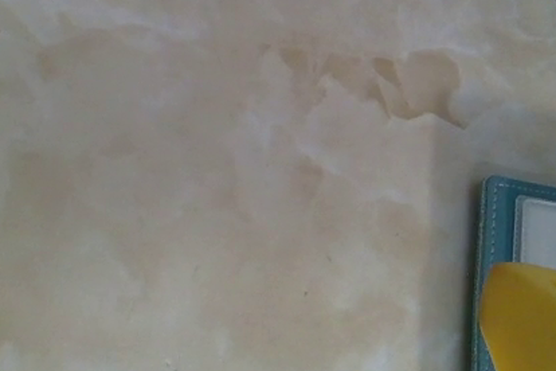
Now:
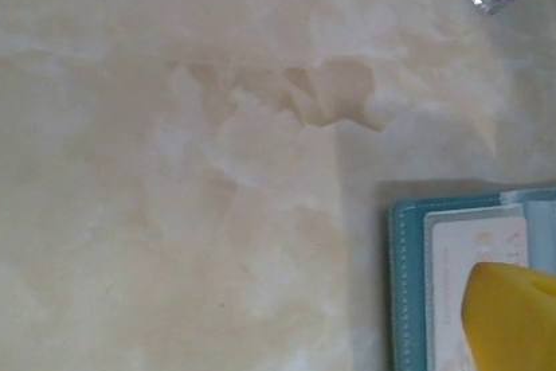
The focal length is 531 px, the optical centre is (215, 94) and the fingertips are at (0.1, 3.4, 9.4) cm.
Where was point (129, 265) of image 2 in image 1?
[217, 246]
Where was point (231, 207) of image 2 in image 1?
[317, 194]
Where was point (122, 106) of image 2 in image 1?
[215, 86]
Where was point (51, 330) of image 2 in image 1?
[141, 304]
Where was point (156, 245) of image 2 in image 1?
[243, 227]
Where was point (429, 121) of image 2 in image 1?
[513, 121]
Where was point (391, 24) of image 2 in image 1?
[476, 21]
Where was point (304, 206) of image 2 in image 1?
[388, 198]
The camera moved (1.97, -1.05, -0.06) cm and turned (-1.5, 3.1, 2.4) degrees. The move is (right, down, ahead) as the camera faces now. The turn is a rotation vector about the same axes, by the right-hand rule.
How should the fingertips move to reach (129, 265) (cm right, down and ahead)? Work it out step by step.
Match in image 1: (217, 246)
Lens distortion: small
Without the rotation = (217, 246) rotated by (1.5, -3.1, -2.4) degrees = (194, 232)
Shift in x = 194 - 129 = 65 px
Pixels from centre = 194 - 215 = -21 px
Depth = (focal length * move right - pixels from centre * move ahead) / shift = (531 * 1.97 - (-21) * (-0.06)) / 65 = (1046.07 - 1.26) / 65 = 1044.81 / 65 = 16.1 cm
Right of the camera = (x - centre x) * depth / focal length = (129 - 215) * 16.1 / 531 = -2.6 cm
Down from the camera = (y - centre y) * depth / focal length = (265 - 94) * 16.1 / 531 = 5.2 cm
Offset = (right, down, depth) - fingertips = (-2.6, 5.2, 16.1) - (0.1, 3.4, 9.4) = (-2.7, 1.8, 6.7) cm
If I closed now, would that point be between the fingertips? no
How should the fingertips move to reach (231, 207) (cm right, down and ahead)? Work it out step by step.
Match in image 1: (317, 194)
Lens distortion: small
Without the rotation = (317, 194) rotated by (1.5, -3.1, -2.4) degrees = (291, 175)
Shift in x = 291 - 231 = 60 px
Pixels from centre = 291 - 215 = 76 px
Depth = (focal length * move right - pixels from centre * move ahead) / shift = (531 * 1.97 - 76 * (-0.06)) / 60 = (1046.07 - (-4.56)) / 60 = 1050.63 / 60 = 17.5 cm
Right of the camera = (x - centre x) * depth / focal length = (231 - 215) * 17.5 / 531 = 0.5 cm
Down from the camera = (y - centre y) * depth / focal length = (207 - 94) * 17.5 / 531 = 3.7 cm
Offset = (right, down, depth) - fingertips = (0.5, 3.7, 17.5) - (0.1, 3.4, 9.4) = (0.4, 0.3, 8.1) cm
If I closed now, would that point be between the fingertips? no
